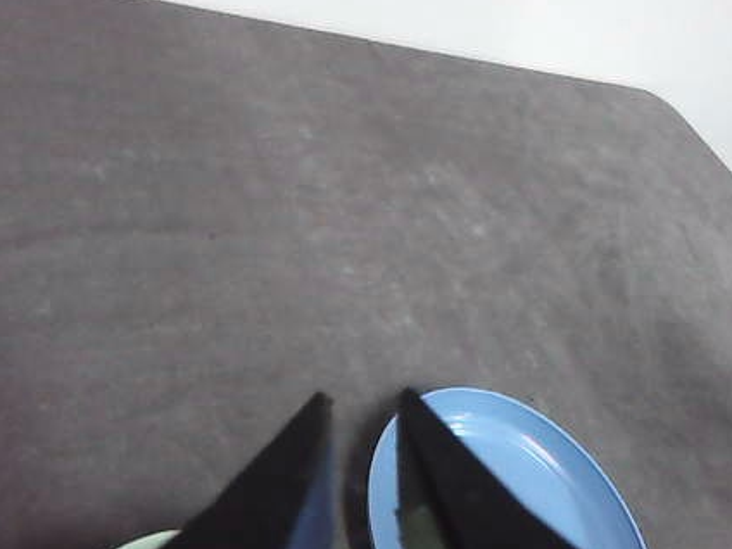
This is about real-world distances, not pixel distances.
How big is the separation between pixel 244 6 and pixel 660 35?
598 mm

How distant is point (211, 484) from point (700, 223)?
2.371ft

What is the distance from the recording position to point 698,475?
63.3 centimetres

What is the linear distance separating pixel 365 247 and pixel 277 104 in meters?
0.171

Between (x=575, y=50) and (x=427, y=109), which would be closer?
(x=427, y=109)

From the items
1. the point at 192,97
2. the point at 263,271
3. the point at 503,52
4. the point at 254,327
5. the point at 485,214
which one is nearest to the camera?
the point at 254,327

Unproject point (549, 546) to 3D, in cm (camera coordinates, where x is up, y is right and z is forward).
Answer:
(-2.7, 1.8, 8.0)

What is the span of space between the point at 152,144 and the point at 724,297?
0.614 metres

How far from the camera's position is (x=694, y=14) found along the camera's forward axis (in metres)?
1.041

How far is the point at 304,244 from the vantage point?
1.948 ft

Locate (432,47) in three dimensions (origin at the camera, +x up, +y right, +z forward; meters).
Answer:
(0.267, 0.078, 0.907)

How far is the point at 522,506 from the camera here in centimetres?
8.8

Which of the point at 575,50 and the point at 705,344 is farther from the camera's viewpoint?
the point at 575,50

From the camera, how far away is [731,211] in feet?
3.303

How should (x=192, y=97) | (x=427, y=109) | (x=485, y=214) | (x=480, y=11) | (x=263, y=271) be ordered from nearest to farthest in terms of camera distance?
(x=263, y=271), (x=192, y=97), (x=485, y=214), (x=427, y=109), (x=480, y=11)

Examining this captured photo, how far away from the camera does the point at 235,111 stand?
66.2 cm

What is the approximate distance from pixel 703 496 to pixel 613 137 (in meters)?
0.510

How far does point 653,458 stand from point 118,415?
411 millimetres

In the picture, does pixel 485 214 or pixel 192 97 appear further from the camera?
pixel 485 214

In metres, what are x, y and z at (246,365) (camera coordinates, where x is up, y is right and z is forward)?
(-0.057, -0.075, 0.495)

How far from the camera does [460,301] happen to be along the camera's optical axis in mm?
637

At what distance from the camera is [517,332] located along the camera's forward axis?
64.6cm

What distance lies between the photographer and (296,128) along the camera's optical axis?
0.688 meters
